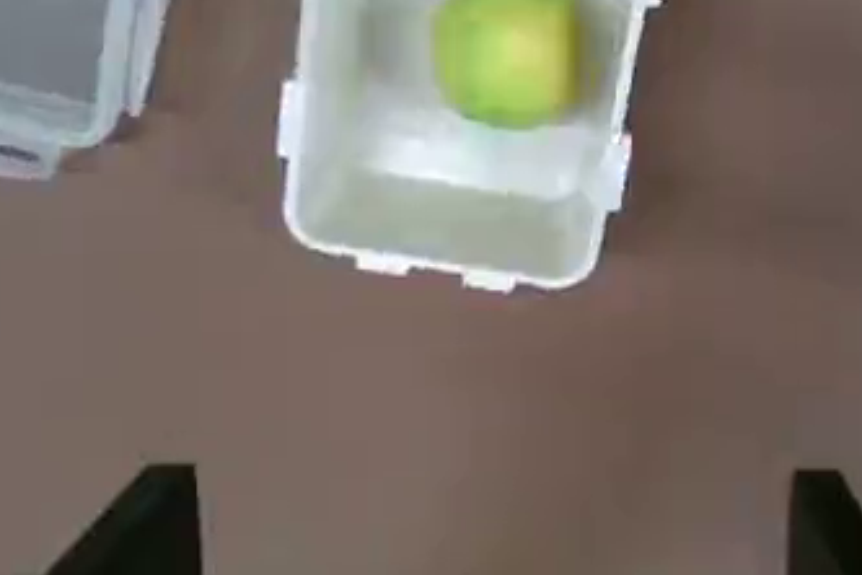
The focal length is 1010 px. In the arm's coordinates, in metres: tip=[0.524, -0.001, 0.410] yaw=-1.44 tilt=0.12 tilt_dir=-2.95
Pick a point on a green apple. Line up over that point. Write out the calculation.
Green apple: at (511, 50)
Spot straight below the gripper: (543, 89)
Offset right in the image ≈ -0.015 m
Offset up in the image ≈ 0.019 m
Image right, in the arm's axes = (cos(yaw), sin(yaw)) = (cos(-1.44), sin(-1.44)) = (0.130, -0.991)
Image up, in the arm's axes = (-sin(yaw), cos(yaw)) = (0.991, 0.130)
Move = offset right × image right + offset up × image up = -0.015 × (0.130, -0.991) + 0.019 × (0.991, 0.130) = (0.017, 0.017) m
New position = tip + move = (0.524, -0.001) + (0.017, 0.017) = (0.541, 0.016) m
Length of the move = √(0.017² + 0.017²) = 0.024 m
Lined up to begin with (within 0.02 m)? 0.024 ≥ 0.02, so no
